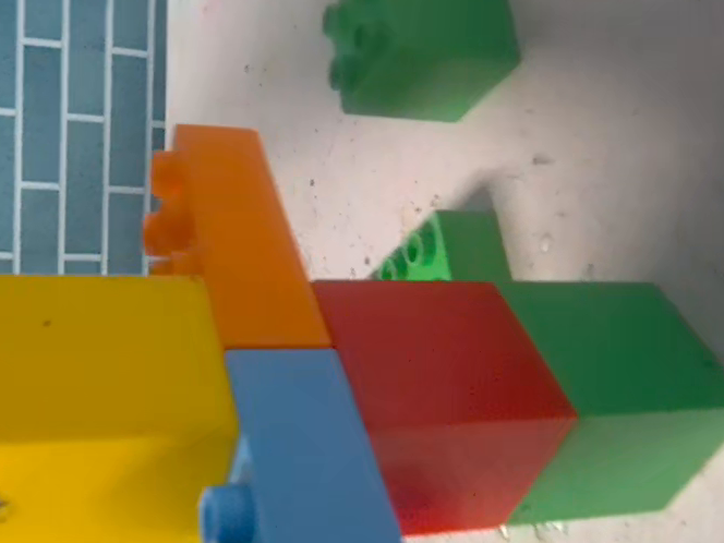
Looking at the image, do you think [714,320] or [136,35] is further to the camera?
[136,35]

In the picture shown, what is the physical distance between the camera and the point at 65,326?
0.107m

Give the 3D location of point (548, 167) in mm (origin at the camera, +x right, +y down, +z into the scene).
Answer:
(45, -25, 197)

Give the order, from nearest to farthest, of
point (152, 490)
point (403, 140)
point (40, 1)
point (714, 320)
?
point (152, 490)
point (714, 320)
point (403, 140)
point (40, 1)

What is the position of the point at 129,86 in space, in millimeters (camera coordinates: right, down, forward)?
(-237, -174, 714)

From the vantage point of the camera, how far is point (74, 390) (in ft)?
0.328

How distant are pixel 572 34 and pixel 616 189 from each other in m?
0.039

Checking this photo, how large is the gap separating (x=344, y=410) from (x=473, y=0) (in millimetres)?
133

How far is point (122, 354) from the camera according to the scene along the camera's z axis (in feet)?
0.352

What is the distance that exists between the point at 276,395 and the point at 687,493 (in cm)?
9.3

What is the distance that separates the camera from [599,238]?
182 mm

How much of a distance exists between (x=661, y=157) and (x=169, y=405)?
0.116 metres

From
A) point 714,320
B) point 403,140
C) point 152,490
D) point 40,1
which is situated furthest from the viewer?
point 40,1

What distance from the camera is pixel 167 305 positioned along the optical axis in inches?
4.59

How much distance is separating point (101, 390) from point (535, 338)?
8.0 centimetres

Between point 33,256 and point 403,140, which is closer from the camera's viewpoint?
point 403,140

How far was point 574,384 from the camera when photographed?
13.7 centimetres

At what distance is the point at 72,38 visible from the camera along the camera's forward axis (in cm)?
68.8

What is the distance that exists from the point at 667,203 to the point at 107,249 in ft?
2.087

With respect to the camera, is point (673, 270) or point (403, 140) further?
point (403, 140)

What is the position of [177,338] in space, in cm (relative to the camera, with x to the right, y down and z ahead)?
(-2.9, 1.0, 11.2)

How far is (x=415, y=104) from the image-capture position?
219mm

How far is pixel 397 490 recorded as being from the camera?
0.411 feet
